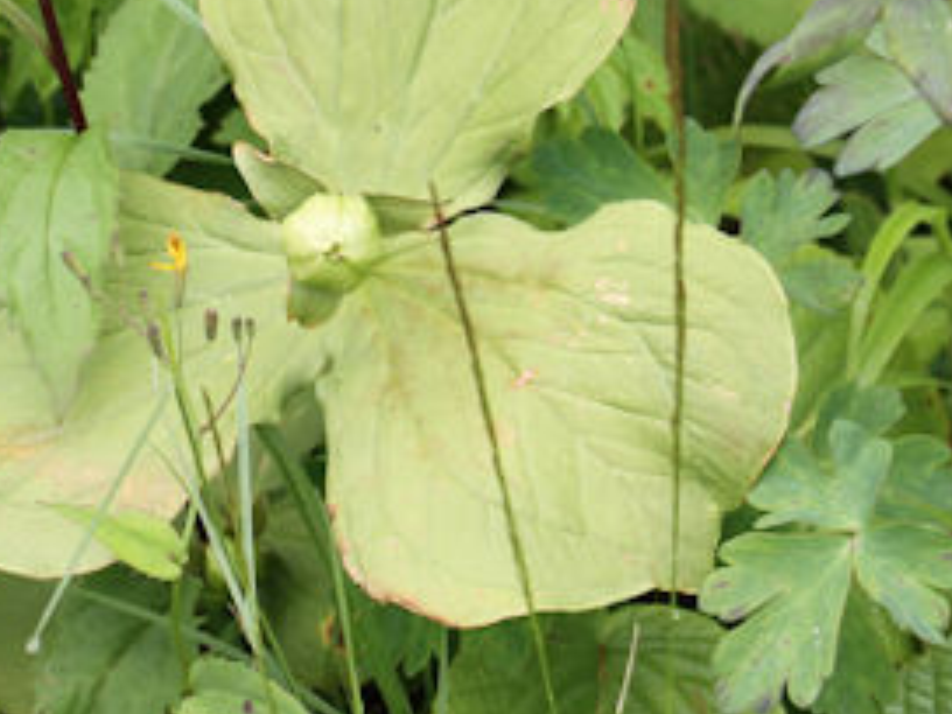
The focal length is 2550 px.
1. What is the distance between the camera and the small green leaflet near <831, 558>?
421 mm
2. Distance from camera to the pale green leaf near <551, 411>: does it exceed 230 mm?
Yes
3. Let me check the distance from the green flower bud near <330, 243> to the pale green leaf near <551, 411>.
53 mm
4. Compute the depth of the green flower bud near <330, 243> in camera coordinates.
474 mm
